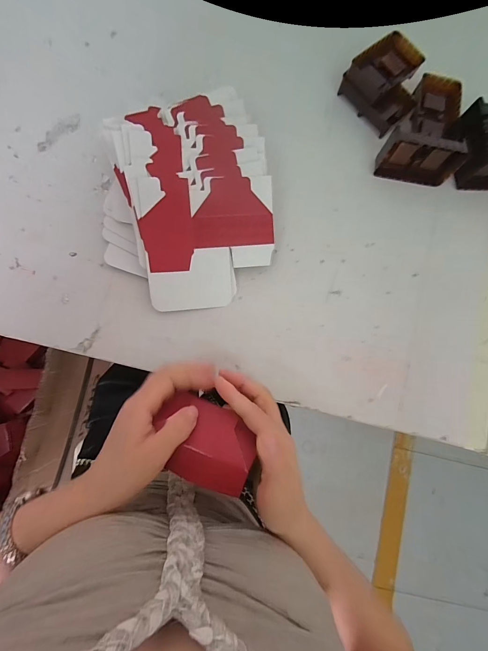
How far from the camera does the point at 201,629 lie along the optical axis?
0.172 m

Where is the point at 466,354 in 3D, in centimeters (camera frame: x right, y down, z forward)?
(28.1, 3.7, 38.6)

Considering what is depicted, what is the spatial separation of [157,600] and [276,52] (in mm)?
597

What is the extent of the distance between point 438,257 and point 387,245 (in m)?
0.073

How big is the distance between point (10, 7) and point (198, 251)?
41.9 cm

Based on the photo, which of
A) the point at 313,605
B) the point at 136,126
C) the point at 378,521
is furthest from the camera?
the point at 378,521

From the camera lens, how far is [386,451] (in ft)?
3.527

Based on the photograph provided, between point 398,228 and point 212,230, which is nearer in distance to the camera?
point 212,230

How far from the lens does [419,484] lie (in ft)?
3.566

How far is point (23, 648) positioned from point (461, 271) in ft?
1.740

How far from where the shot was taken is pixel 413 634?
1021 mm

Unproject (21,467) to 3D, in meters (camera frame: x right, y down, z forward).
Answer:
(-0.445, 0.283, 0.609)

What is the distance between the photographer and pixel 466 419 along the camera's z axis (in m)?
0.376

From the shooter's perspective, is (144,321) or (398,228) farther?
(398,228)

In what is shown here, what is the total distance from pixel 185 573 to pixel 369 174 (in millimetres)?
468

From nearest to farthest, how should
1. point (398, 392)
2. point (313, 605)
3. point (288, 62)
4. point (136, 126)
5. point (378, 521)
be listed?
point (313, 605) → point (136, 126) → point (398, 392) → point (288, 62) → point (378, 521)

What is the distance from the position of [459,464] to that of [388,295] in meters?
1.064

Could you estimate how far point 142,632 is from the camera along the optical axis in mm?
165

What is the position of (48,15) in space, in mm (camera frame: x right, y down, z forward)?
(-258, -409, 403)

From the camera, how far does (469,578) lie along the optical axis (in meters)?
1.057

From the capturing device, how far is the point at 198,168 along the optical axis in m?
0.340

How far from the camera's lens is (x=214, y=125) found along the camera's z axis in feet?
1.129

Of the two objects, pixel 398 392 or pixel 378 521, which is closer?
pixel 398 392
